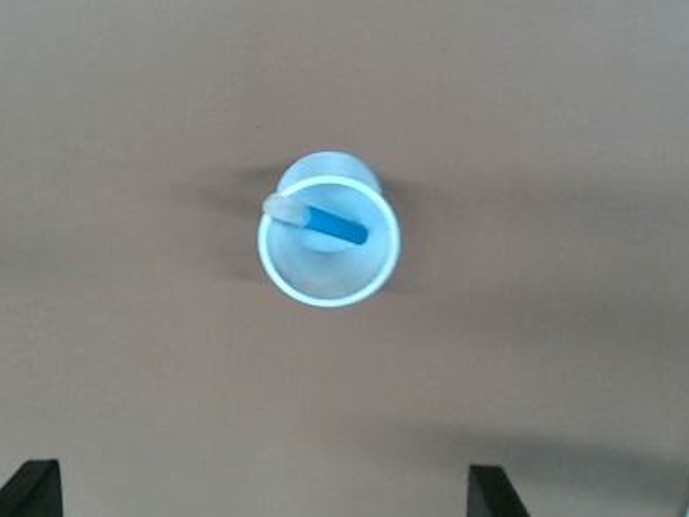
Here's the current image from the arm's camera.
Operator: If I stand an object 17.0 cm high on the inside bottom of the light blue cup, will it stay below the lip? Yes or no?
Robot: No
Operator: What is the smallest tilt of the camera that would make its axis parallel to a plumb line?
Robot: Roughly 20°
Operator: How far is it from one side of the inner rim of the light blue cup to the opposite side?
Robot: Roughly 8.4 cm
